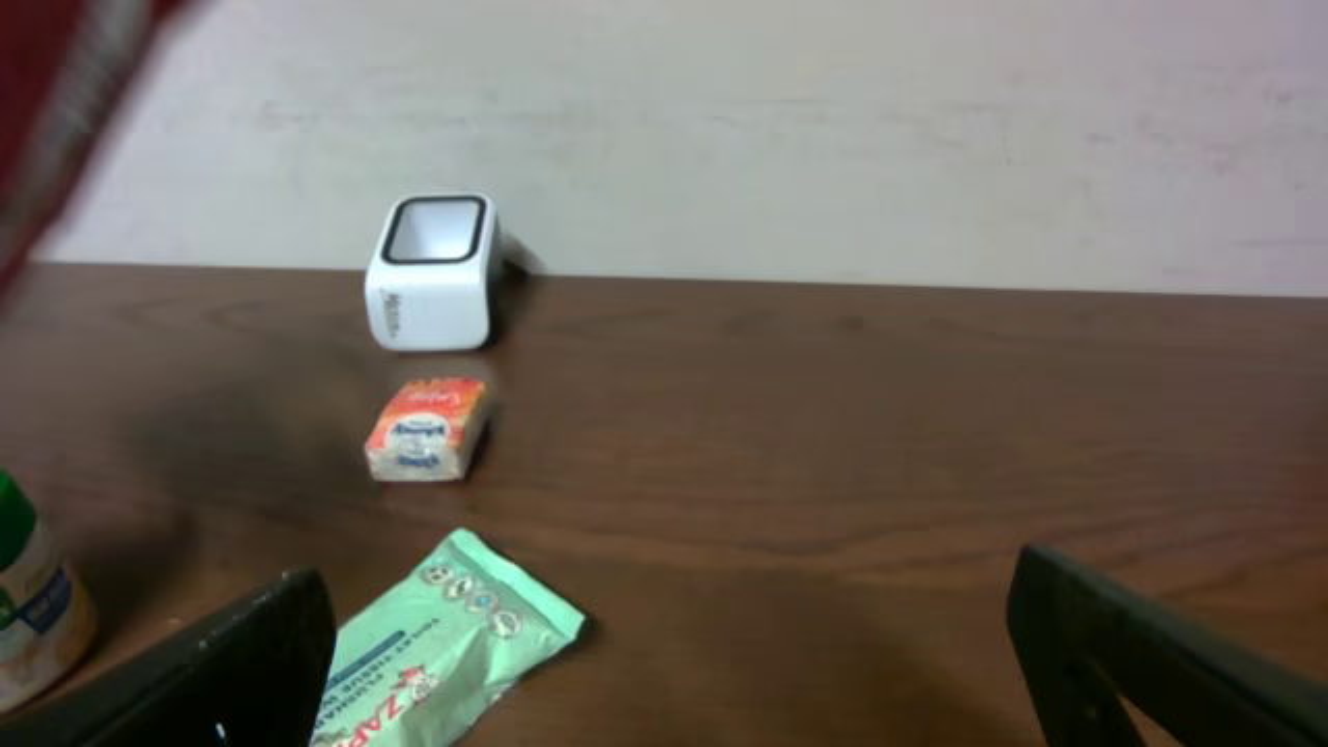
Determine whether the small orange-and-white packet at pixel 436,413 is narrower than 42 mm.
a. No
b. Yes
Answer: a.
